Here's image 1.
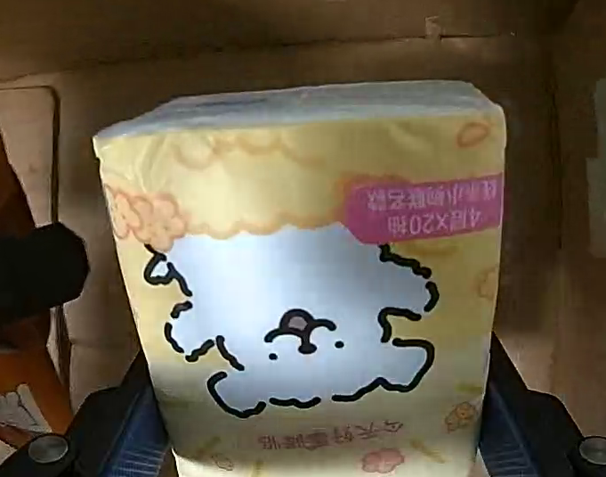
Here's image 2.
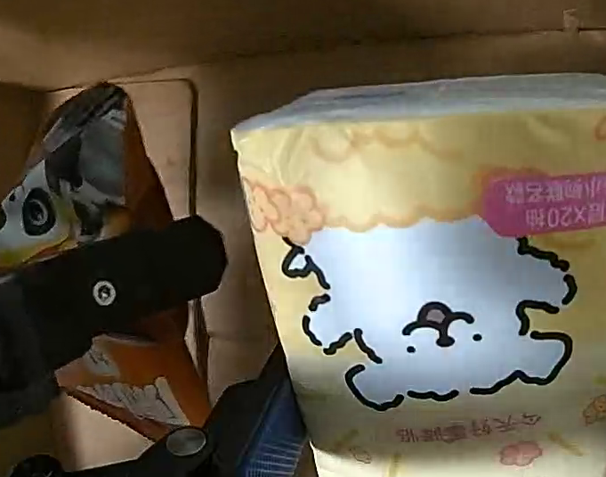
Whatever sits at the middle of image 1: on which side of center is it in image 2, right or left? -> right
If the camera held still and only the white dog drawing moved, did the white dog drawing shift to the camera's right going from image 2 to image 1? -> no
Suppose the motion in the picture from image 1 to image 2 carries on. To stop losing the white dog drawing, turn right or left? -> right
